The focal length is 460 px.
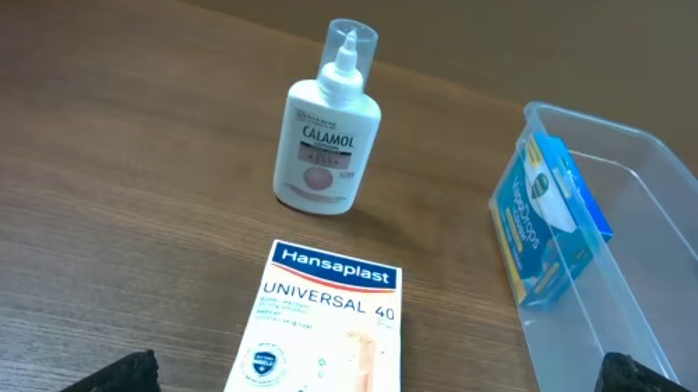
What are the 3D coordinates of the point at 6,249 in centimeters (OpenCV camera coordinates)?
(-19.7, 3.1, 27.1)

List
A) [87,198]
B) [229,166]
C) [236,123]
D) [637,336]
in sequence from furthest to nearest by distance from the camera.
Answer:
[236,123] → [229,166] → [87,198] → [637,336]

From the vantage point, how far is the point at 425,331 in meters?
0.291

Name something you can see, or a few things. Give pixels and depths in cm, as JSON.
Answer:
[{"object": "small Calamol bottle", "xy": [324, 130], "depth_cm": 29.9}, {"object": "white Hansaplast box", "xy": [317, 348], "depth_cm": 22.3}]

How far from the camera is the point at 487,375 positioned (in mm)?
275

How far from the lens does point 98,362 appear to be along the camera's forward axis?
0.233m

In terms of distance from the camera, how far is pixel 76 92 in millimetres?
398

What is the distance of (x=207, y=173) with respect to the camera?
14.14 inches

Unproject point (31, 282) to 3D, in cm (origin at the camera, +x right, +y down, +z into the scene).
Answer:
(-17.5, 4.8, 25.9)

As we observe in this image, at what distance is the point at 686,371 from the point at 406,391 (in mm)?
211

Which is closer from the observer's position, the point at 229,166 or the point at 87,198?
the point at 87,198

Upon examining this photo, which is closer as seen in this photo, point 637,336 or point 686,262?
point 637,336

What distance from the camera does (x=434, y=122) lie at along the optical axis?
51.3 centimetres

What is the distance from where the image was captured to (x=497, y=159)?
481 millimetres

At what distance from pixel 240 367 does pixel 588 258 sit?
8.00 inches

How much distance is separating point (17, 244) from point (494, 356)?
0.983ft

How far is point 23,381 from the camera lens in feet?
0.720

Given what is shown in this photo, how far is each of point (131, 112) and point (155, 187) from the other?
98 mm
